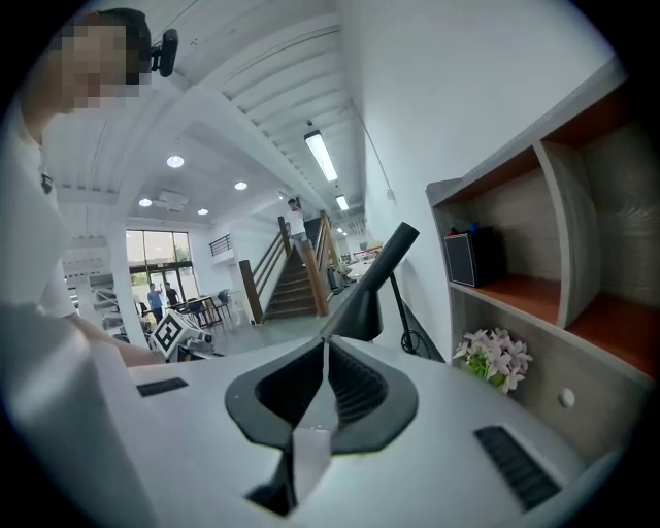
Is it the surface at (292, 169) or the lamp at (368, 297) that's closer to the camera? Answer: I'd say the lamp at (368, 297).
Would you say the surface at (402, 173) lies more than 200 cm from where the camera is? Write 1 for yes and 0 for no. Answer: 0
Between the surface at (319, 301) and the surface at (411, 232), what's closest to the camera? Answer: The surface at (411, 232) is closer.
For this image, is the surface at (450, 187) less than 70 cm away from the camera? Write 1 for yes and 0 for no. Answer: 1
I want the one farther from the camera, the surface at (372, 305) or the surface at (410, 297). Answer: The surface at (410, 297).
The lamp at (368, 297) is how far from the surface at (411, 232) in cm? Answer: I get 15.8 cm.
